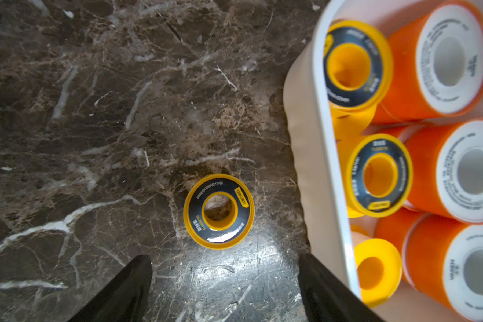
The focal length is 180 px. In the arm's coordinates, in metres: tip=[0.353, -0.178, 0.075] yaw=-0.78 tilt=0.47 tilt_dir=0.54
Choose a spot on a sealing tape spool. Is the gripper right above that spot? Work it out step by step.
Sealing tape spool: pixel (217, 235)
Where the gripper would land: (215, 227)
Gap right in the picture ≈ 0.001 m
Gap up in the picture ≈ -0.006 m
Picture right, in the arm's axes = (cos(yaw), sin(yaw)) = (cos(-0.78), sin(-0.78)) = (0.711, -0.703)
Picture up, in the arm's axes = (-sin(yaw), cos(yaw)) = (0.703, 0.711)
Move = gap right × picture right + gap up × picture up = 0.001 × (0.711, -0.703) + (-0.006) × (0.703, 0.711) = (-0.004, -0.005) m
Target = tip + move = (0.353, -0.178) + (-0.004, -0.005) = (0.349, -0.183) m
Length of the move = √((-0.004)² + (-0.005)²) = 0.006 m
Lined up (within 0.02 m)? 0.006 < 0.02, so yes
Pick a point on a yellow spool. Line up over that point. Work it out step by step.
Yellow spool: pixel (376, 255)
Where the gripper would land: (215, 227)
Gap right in the picture ≈ 0.133 m
Gap up in the picture ≈ -0.023 m
Picture right, in the arm's axes = (cos(yaw), sin(yaw)) = (cos(-0.78), sin(-0.78)) = (0.711, -0.703)
Picture up, in the arm's axes = (-sin(yaw), cos(yaw)) = (0.703, 0.711)
Move = gap right × picture right + gap up × picture up = 0.133 × (0.711, -0.703) + (-0.023) × (0.703, 0.711) = (0.078, -0.110) m
Target = tip + move = (0.353, -0.178) + (0.078, -0.110) = (0.431, -0.288) m
Length of the move = √(0.078² + (-0.110)²) = 0.135 m
Lined up before moving (within 0.02 m)? 0.135 ≥ 0.02, so no
